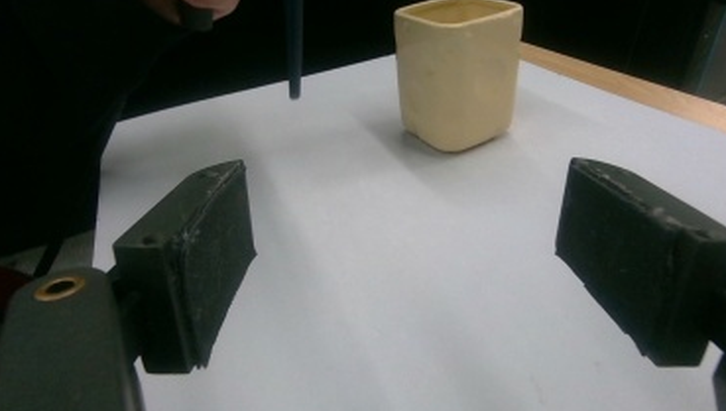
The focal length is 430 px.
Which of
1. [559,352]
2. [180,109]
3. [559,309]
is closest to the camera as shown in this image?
[559,352]

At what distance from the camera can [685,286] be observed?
69 mm

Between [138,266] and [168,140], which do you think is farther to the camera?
[168,140]

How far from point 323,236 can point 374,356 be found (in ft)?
0.348

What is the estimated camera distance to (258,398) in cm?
21.2

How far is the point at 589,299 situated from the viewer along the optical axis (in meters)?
0.233

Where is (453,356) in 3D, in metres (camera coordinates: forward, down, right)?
(0.216, 0.077, 0.046)

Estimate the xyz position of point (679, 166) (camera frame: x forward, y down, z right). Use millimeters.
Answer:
(324, -31, 247)

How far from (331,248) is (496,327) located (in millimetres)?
120

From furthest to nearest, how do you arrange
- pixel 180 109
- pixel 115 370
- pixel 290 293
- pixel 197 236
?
pixel 180 109, pixel 290 293, pixel 197 236, pixel 115 370

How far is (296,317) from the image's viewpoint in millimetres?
249

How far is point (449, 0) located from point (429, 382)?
31.7cm

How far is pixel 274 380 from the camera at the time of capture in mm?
218

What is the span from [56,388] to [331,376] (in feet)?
0.583

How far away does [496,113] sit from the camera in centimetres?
35.9

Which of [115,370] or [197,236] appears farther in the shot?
[197,236]

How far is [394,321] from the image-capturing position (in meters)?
0.238

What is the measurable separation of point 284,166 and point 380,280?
17.3cm

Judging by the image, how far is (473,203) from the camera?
12.45 inches

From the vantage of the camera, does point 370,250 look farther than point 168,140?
No

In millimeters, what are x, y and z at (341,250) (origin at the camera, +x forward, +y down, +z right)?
(292, 31, -15)

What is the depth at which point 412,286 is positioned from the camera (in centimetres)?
25.8

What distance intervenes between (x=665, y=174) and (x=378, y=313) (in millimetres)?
250
